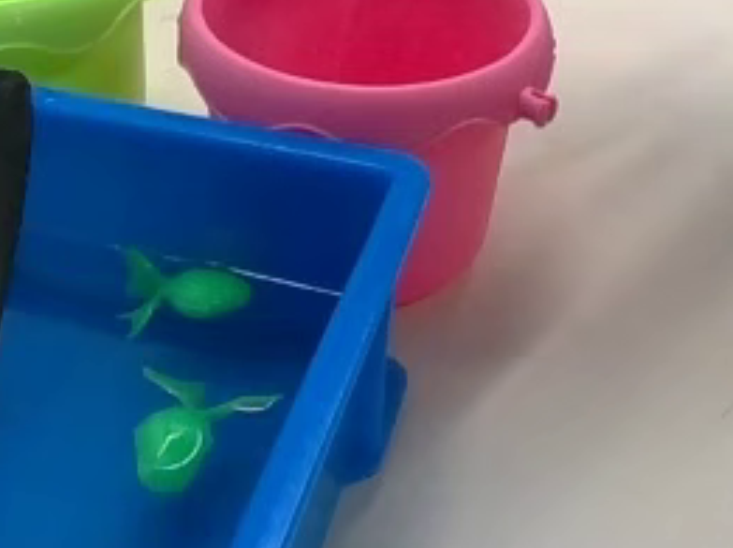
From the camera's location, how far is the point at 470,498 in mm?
296

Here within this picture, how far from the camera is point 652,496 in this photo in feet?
0.990

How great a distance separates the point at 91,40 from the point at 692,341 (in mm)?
206

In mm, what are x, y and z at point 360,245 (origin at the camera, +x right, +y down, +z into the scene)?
(-2, -8, 288)

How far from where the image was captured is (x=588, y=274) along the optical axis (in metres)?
0.368

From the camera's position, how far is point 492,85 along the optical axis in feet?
0.948

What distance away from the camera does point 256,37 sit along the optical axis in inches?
13.80

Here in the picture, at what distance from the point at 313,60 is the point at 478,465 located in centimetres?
14.9

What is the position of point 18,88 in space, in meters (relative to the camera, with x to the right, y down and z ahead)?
(-0.030, -0.016, 0.092)

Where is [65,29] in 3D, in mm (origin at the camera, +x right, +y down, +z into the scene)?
(-90, -73, 315)

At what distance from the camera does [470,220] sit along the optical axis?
335 mm

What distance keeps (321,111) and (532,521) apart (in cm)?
11.9

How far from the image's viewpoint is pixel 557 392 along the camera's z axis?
32.8 centimetres

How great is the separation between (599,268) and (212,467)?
0.152 metres

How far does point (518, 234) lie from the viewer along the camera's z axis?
0.381m

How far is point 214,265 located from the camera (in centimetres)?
30.5
